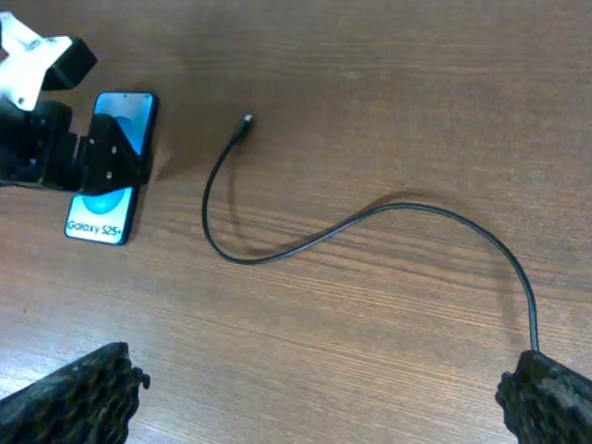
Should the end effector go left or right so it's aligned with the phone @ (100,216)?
left
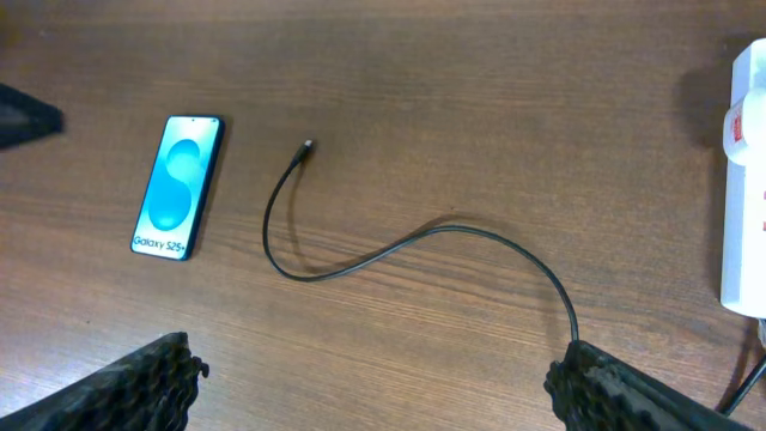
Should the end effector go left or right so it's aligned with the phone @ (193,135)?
left
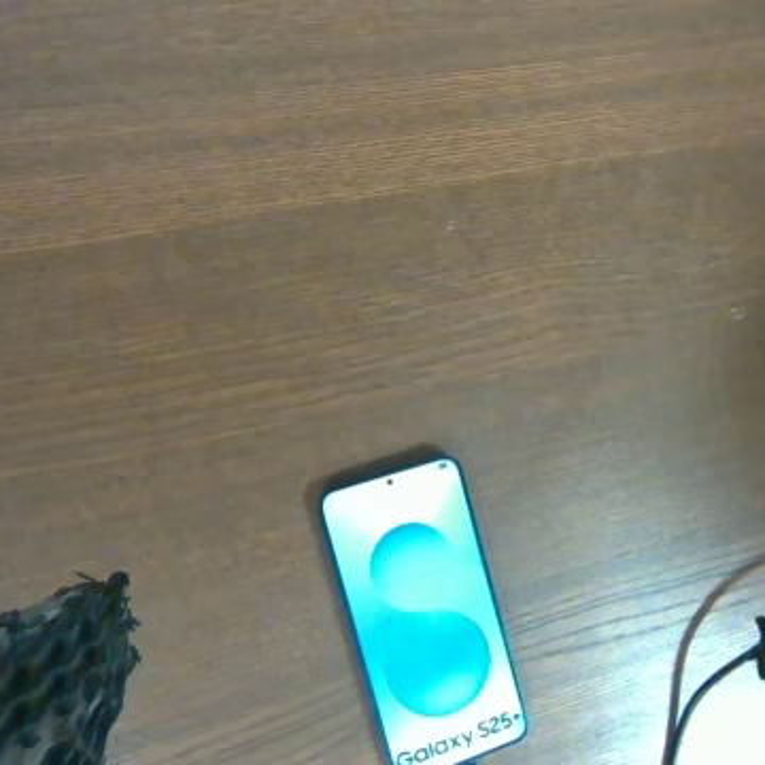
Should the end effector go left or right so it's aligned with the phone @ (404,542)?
left
